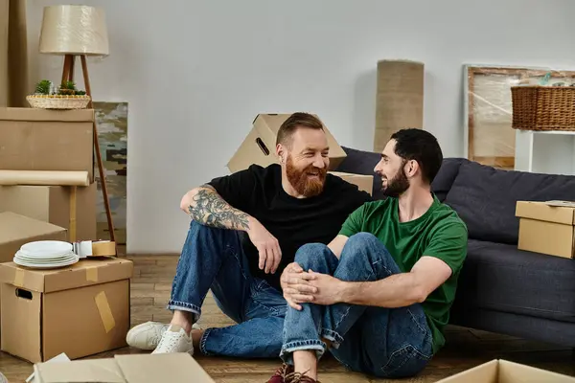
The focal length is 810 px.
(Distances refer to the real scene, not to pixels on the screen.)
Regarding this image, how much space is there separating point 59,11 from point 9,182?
1310mm

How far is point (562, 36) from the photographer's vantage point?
5738 mm

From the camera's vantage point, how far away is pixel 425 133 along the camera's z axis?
2857 millimetres

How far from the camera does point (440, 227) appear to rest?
2.69 meters

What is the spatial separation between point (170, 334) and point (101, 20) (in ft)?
7.73

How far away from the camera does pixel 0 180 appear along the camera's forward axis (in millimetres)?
3613

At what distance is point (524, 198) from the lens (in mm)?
3367

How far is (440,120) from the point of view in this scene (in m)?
5.62

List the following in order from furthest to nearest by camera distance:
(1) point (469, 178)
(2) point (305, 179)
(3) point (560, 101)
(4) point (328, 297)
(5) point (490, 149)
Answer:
1. (5) point (490, 149)
2. (3) point (560, 101)
3. (1) point (469, 178)
4. (2) point (305, 179)
5. (4) point (328, 297)

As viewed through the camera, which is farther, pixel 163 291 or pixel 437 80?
pixel 437 80

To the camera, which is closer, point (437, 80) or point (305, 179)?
point (305, 179)

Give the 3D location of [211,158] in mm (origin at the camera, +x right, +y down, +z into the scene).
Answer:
(-502, -218, 5320)

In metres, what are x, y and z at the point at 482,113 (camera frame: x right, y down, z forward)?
(1.35, -0.54, 5.60)

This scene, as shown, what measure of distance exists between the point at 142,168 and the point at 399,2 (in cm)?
206

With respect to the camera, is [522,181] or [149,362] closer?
[149,362]

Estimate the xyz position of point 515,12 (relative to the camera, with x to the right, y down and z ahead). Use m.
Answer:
(1.59, -1.25, 5.66)

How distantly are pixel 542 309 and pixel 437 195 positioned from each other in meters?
0.91

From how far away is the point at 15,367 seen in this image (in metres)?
2.89

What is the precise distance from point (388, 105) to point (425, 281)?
291cm

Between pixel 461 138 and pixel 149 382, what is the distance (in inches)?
190

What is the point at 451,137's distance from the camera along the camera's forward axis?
5648mm

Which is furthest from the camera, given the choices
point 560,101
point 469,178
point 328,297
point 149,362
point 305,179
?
point 560,101

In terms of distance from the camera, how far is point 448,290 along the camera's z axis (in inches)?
108
